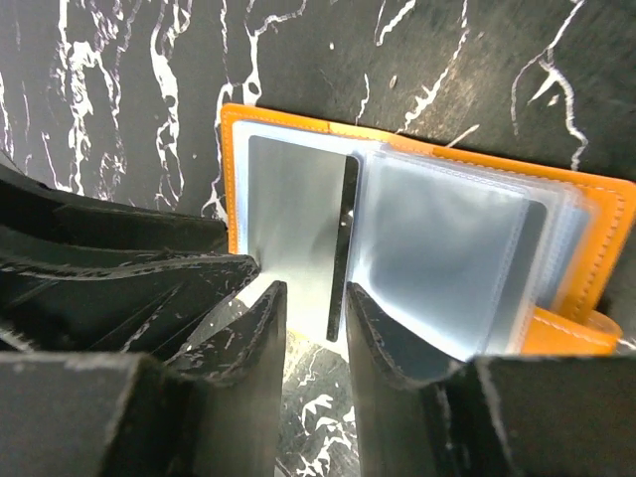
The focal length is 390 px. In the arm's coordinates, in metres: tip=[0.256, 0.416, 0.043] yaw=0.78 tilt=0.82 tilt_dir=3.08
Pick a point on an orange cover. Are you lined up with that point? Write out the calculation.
Orange cover: pixel (579, 330)
Going straight down, the gripper lands at: (341, 279)
Gap right in the picture ≈ 0.085 m
Gap up in the picture ≈ 0.005 m (as if seen from straight overhead; perspective puts the point's pixel below the landing spot)
Picture right, in the arm's axes = (cos(yaw), sin(yaw)) = (cos(0.78), sin(0.78)) = (0.711, 0.703)
Picture up, in the arm's axes = (-sin(yaw), cos(yaw)) = (-0.703, 0.711)
Move = gap right · picture right + gap up · picture up = 0.085 · (0.711, 0.703) + 0.005 · (-0.703, 0.711) = (0.057, 0.063) m
New position = tip + move = (0.256, 0.416) + (0.057, 0.063) = (0.313, 0.479) m
Distance to move = √(0.057² + 0.063²) = 0.085 m
Lined up (within 0.02 m)? 0.085 ≥ 0.02, so no
